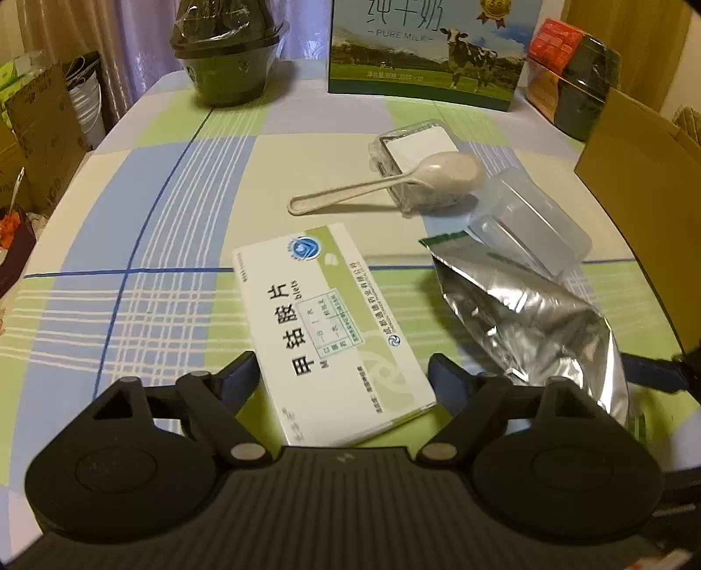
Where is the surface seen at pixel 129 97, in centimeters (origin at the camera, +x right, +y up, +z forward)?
(-91.6, 76.9, 100.2)

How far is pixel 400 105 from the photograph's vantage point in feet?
1.199

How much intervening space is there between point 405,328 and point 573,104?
45.3 centimetres

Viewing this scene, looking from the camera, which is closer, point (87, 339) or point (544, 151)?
point (87, 339)

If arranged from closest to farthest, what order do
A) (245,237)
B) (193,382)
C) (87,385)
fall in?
1. (193,382)
2. (87,385)
3. (245,237)

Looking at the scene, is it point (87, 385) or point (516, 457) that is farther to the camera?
point (87, 385)

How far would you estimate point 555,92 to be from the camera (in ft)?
1.207

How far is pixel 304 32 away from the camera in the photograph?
101.9 centimetres

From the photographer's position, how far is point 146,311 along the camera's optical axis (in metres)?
0.180

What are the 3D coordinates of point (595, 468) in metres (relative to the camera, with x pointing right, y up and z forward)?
(0.051, -0.038, 0.043)

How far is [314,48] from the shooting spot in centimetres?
108.3

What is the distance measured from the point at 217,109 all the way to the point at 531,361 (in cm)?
40.2

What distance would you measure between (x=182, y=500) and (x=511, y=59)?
517 millimetres

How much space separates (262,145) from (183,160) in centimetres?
7.9

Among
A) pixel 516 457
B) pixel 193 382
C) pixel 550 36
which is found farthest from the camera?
pixel 550 36

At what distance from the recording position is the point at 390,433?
0.489 feet

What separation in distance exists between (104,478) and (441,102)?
48.1 cm

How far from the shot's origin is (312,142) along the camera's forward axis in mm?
298

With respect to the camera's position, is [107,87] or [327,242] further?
[107,87]

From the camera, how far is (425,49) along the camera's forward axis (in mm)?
328

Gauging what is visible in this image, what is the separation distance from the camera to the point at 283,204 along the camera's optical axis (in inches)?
9.57

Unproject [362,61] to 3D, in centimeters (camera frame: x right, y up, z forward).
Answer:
(2.1, 26.9, 33.9)

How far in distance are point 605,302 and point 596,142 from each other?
0.206 metres
